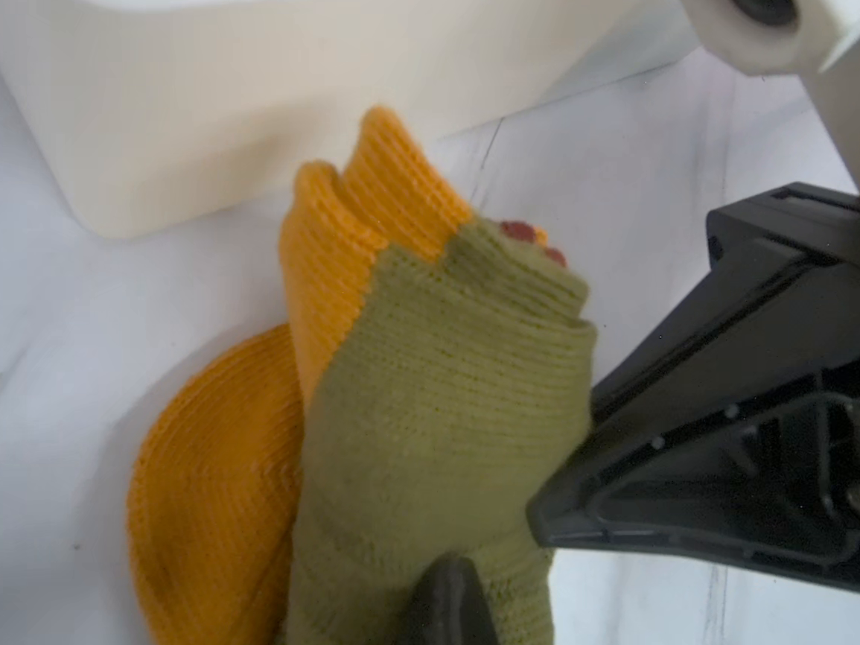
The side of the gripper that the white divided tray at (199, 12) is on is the left.
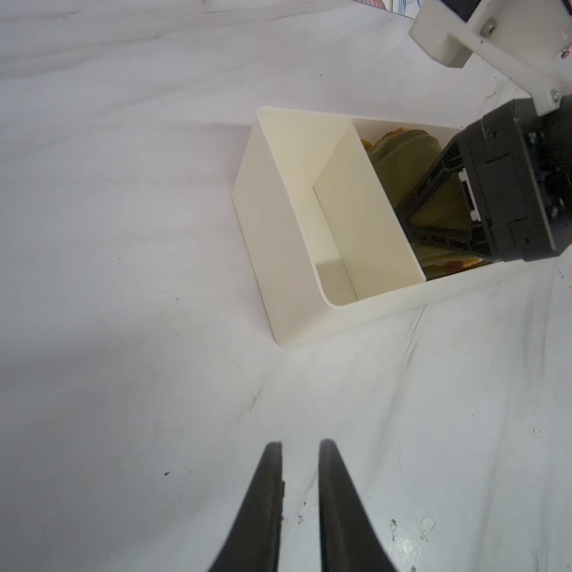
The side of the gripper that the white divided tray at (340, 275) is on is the right.
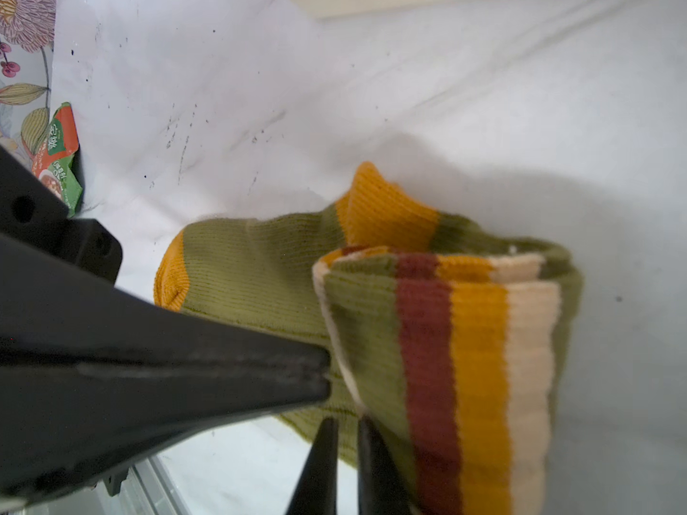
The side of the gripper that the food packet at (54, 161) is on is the left.
